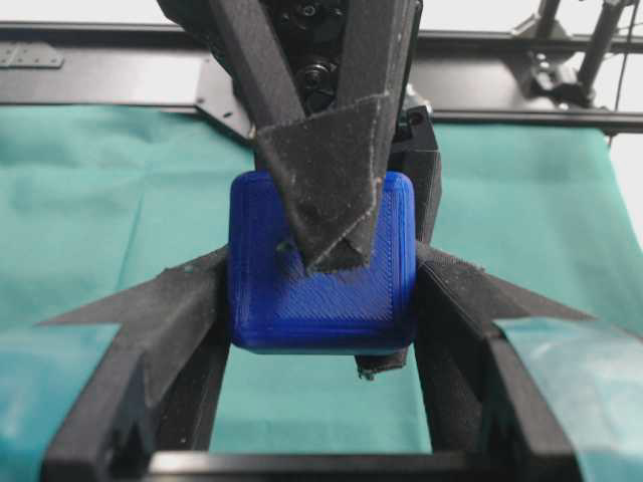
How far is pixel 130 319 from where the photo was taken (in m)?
0.105

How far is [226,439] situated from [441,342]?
0.346 metres

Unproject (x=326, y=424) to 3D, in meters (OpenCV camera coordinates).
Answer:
(0.011, 0.133, 0.454)

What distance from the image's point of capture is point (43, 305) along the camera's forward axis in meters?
0.510

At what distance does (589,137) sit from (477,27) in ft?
0.778

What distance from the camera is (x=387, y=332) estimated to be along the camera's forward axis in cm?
14.7

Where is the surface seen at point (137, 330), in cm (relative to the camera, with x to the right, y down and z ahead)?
(-2.8, 1.5, 10.2)

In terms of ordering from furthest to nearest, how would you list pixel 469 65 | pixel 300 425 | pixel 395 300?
pixel 469 65 → pixel 300 425 → pixel 395 300

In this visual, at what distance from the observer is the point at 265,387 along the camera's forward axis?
472 millimetres

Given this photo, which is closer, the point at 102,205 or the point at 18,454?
the point at 18,454

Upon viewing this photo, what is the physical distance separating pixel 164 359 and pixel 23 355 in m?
0.024

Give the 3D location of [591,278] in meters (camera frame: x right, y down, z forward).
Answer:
(0.245, 0.036, 0.555)

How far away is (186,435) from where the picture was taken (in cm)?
13.0

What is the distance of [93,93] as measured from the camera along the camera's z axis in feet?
2.326

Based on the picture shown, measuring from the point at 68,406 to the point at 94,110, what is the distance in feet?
2.063

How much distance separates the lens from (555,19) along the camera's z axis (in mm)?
788

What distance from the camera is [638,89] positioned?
0.755 m

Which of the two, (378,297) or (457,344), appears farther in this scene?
(378,297)

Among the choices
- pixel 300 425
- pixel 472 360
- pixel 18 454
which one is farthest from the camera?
pixel 300 425

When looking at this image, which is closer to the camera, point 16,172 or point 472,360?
point 472,360

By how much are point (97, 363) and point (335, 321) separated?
0.068m

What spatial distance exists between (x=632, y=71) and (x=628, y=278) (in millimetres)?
349

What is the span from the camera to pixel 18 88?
2.333 feet
